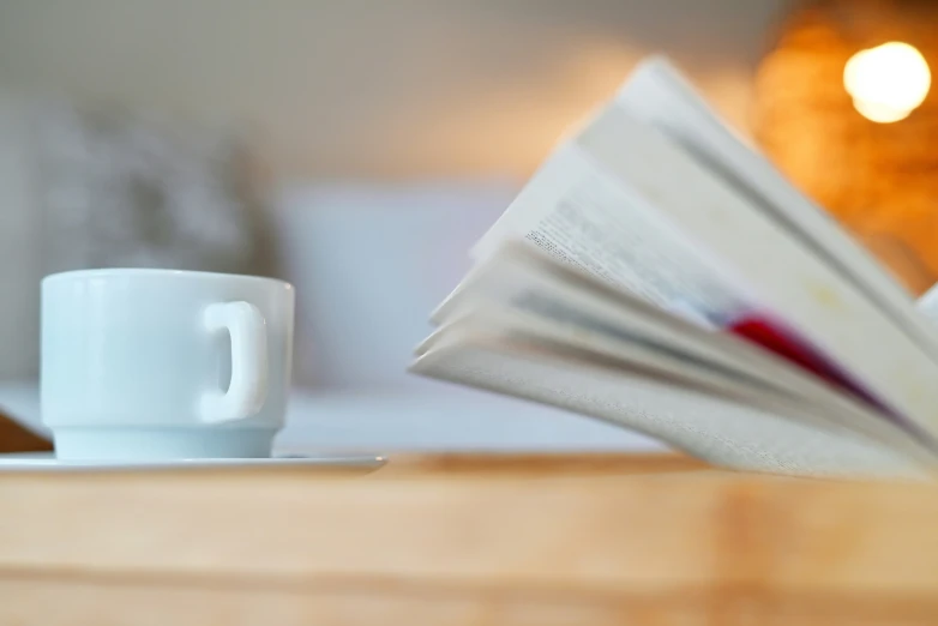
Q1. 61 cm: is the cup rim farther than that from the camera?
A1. no

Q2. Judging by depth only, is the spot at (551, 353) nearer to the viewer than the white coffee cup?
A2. yes

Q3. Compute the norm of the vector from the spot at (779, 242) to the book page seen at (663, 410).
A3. 7.7 cm

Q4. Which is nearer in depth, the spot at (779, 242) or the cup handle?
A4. the spot at (779, 242)

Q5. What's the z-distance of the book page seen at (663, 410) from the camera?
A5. 39.3 cm

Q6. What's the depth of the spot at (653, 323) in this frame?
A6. 35.3 cm

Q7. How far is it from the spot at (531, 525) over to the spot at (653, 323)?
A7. 6.7 cm

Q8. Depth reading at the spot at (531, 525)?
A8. 31.5 cm

